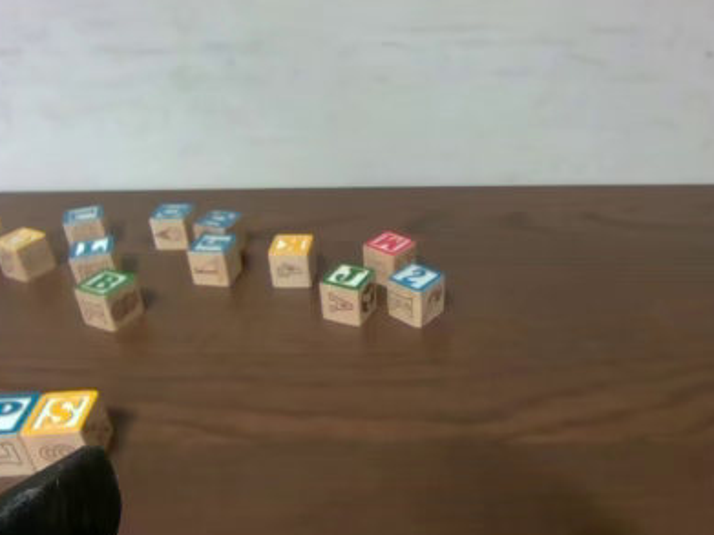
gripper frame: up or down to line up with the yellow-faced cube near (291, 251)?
down
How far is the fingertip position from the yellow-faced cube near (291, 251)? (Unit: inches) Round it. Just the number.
14
